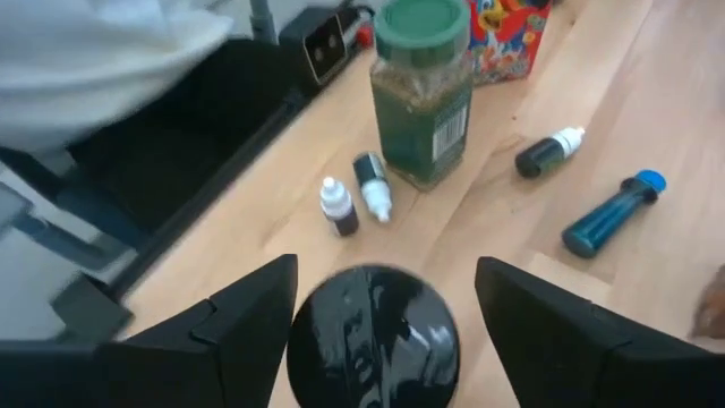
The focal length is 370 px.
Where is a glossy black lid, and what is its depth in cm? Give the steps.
Pixel: (374, 333)
Opposite edges: (289, 336), (458, 336)
Size in the image = 458 - 289 = 169 px
Physical size ≈ 4.3 cm
Distance from the camera = focal length * physical size / size in the image = 370 * 4.3 / 169 = 9.4 cm
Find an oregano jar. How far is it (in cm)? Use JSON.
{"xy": [421, 92], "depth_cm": 17.6}
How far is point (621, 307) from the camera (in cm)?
18.8
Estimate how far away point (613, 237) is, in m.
0.207
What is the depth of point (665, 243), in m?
0.201
